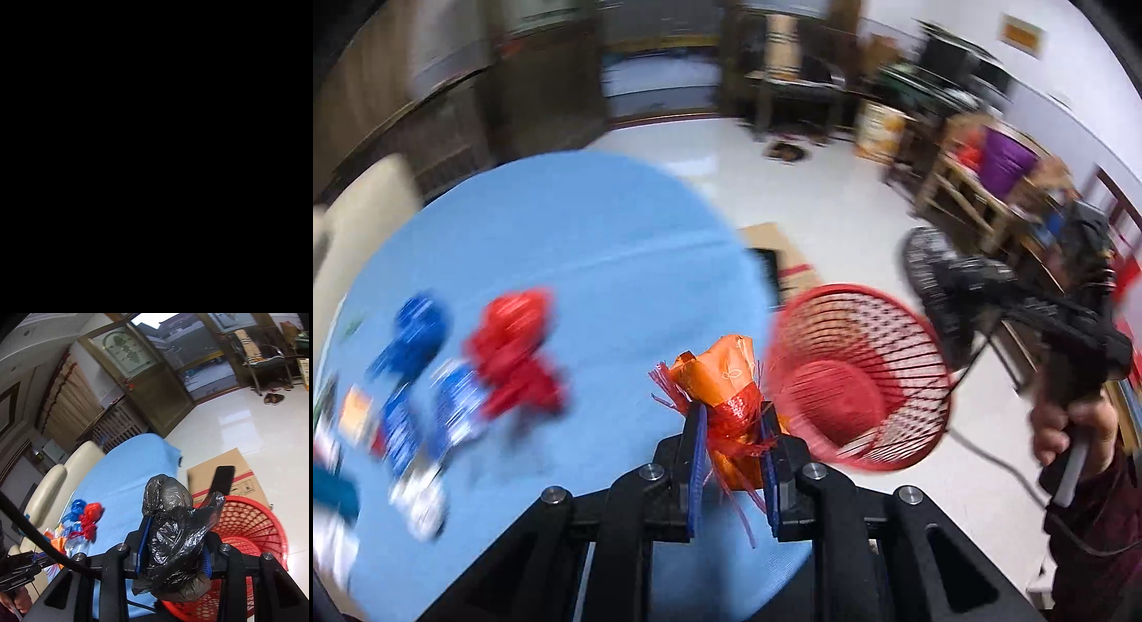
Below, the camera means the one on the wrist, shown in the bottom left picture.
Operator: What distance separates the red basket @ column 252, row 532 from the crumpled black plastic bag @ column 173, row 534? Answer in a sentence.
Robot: Measured in 3D, the distance from the red basket @ column 252, row 532 to the crumpled black plastic bag @ column 173, row 534 is 25.9 centimeters.
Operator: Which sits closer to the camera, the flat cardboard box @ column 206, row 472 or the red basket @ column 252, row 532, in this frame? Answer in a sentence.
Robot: Between the flat cardboard box @ column 206, row 472 and the red basket @ column 252, row 532, the one more in the foreground is the red basket.
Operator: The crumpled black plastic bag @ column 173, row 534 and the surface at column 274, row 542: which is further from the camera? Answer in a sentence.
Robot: Between the surface at column 274, row 542 and the crumpled black plastic bag @ column 173, row 534, the one that lies farther from the camera is the surface at column 274, row 542.
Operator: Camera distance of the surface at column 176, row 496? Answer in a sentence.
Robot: The surface at column 176, row 496 appears at a camera distance of 11.1 centimeters.
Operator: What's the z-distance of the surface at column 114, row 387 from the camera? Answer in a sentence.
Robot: The camera is separated from the surface at column 114, row 387 by 248.4 centimeters.
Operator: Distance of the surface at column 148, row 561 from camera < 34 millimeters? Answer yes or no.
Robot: No
